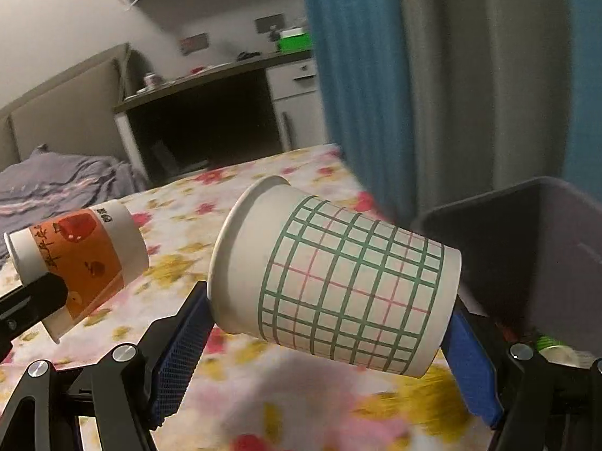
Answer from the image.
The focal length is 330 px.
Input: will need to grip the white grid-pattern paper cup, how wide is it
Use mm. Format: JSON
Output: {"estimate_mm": 50}
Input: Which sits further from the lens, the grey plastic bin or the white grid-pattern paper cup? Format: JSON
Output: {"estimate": "grey plastic bin"}
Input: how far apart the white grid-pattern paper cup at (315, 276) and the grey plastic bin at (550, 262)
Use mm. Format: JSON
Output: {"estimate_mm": 438}
